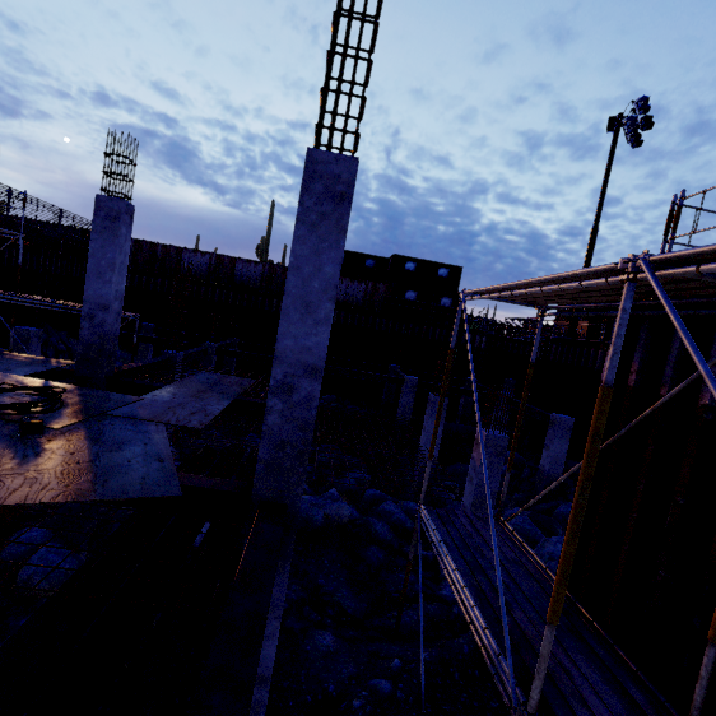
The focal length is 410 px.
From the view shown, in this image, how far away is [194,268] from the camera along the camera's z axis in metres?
28.4

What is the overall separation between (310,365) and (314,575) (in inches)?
272

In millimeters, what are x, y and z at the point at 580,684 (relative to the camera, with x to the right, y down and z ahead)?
(2158, 3179, 4014)

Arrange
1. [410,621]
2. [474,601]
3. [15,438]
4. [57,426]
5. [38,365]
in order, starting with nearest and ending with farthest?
1. [474,601]
2. [15,438]
3. [57,426]
4. [410,621]
5. [38,365]

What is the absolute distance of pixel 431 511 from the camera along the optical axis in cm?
740

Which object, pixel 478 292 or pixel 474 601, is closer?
pixel 474 601

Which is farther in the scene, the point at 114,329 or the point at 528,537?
the point at 528,537

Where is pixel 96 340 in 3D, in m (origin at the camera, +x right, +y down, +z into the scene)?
(-6.09, -0.40, 9.33)

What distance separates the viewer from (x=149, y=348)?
24.0 metres

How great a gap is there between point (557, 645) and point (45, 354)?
26196mm

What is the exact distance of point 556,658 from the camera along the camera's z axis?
432cm

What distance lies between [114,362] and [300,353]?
740cm

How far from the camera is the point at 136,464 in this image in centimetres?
521

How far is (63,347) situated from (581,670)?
2765 cm

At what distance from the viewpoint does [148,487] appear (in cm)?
467

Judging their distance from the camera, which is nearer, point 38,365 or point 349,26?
point 349,26

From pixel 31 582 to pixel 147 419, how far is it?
14.8 feet

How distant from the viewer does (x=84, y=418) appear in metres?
6.35

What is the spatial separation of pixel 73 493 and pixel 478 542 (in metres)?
5.66

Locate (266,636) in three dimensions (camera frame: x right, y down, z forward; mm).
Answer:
(-1148, 3495, 5091)

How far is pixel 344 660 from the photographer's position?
6.86 metres

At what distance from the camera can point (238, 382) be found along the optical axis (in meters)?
11.6

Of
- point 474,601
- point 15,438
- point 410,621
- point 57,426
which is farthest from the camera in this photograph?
point 410,621
